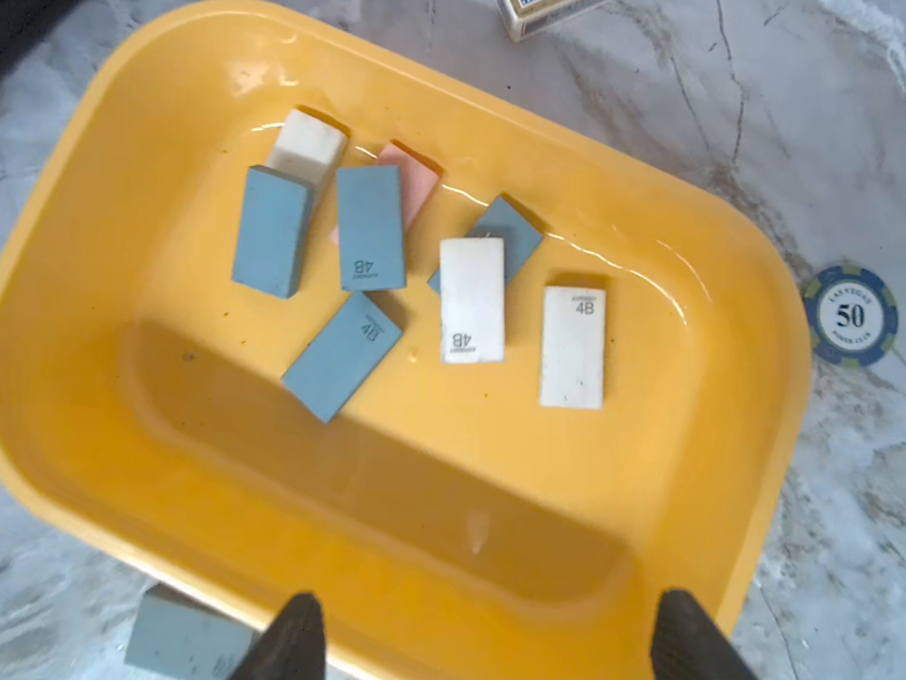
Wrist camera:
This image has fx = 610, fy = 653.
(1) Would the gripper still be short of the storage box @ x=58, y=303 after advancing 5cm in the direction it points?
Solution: yes
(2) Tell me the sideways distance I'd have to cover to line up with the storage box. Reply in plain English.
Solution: The lateral offset of the storage box from the gripper fingertips is 14.8cm to the left.
